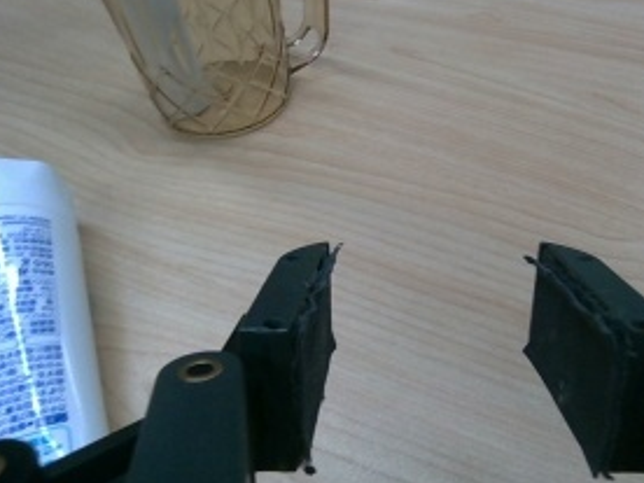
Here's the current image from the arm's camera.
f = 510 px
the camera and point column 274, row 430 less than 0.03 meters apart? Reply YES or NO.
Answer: NO
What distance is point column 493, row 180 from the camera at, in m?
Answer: Along the camera's viewing axis, point column 493, row 180 is 0.220 meters out.
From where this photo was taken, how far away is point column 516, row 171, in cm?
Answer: The z-distance from the camera to point column 516, row 171 is 22.2 centimeters.
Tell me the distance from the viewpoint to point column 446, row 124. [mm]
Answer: Along the camera's viewing axis, point column 446, row 124 is 247 millimeters out.
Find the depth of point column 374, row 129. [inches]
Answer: Point column 374, row 129 is at a depth of 9.9 inches.
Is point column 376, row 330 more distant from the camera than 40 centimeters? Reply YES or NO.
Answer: NO
